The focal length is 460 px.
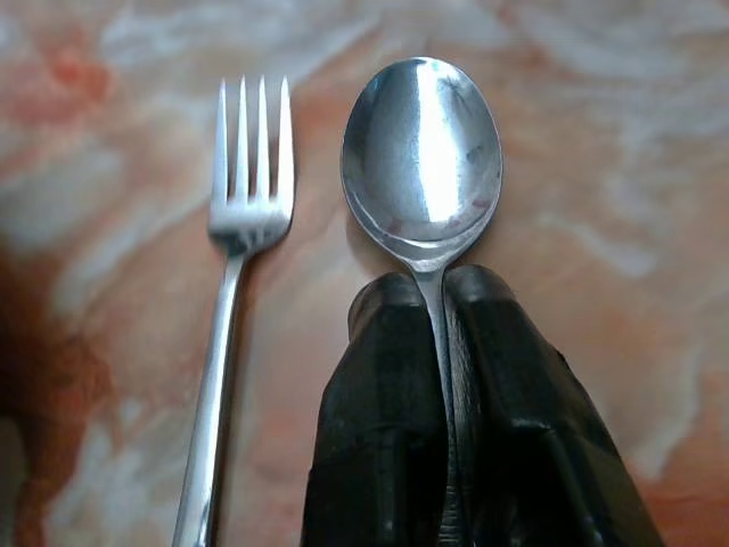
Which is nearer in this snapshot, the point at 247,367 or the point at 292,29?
the point at 247,367

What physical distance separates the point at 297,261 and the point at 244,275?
0.048 ft

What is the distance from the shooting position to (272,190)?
134 millimetres

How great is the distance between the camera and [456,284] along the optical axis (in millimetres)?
97

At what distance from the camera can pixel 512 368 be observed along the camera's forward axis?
64 millimetres

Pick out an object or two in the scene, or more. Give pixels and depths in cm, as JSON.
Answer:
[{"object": "steel spoon", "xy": [423, 148], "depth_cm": 12.2}]

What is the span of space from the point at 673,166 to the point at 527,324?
91mm

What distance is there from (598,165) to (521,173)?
2.4 cm

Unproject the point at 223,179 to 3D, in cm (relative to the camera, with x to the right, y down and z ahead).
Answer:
(-4.1, -2.6, 13.3)

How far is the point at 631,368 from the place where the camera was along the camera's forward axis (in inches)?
4.06

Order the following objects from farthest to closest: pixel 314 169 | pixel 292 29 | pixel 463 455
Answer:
pixel 292 29 → pixel 314 169 → pixel 463 455

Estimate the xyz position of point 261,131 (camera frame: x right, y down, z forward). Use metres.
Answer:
(-0.031, -0.042, 0.140)

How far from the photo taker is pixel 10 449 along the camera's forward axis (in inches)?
3.96

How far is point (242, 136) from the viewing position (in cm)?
13.9

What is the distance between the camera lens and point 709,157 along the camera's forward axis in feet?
0.429

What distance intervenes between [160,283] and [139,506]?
0.052 m

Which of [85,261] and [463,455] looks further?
[85,261]

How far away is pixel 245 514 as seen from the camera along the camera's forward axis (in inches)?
3.56
